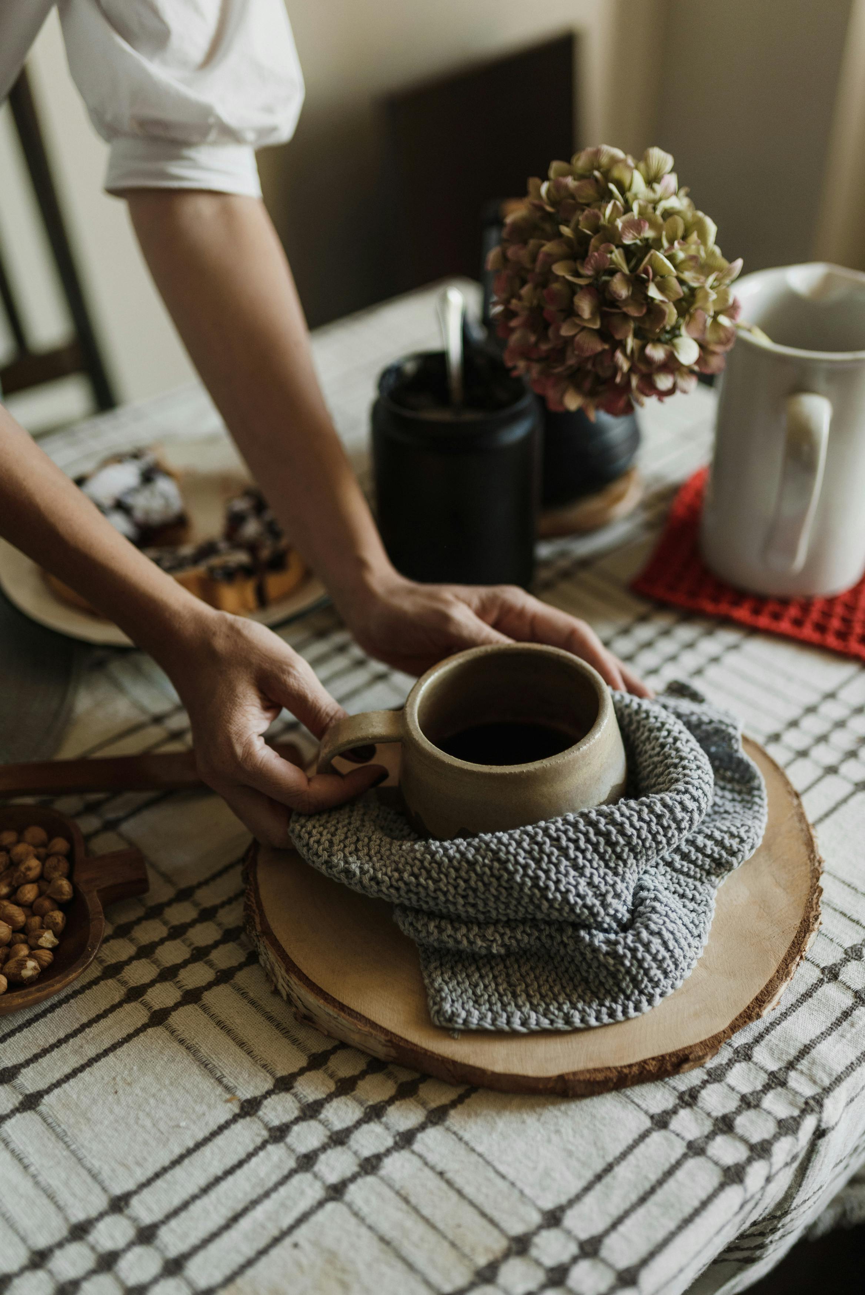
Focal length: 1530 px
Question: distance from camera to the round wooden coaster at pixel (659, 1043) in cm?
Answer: Estimated at 61.7 cm.

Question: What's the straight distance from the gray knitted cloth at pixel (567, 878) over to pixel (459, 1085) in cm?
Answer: Looks like 9.5 cm.

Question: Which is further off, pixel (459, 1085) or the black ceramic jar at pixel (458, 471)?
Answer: The black ceramic jar at pixel (458, 471) is more distant.

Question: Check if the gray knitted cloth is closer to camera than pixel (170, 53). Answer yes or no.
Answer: Yes.

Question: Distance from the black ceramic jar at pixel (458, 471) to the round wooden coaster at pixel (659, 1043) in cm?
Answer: approx 32.0 cm

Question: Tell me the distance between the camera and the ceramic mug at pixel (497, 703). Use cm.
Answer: Estimated at 69.8 cm.

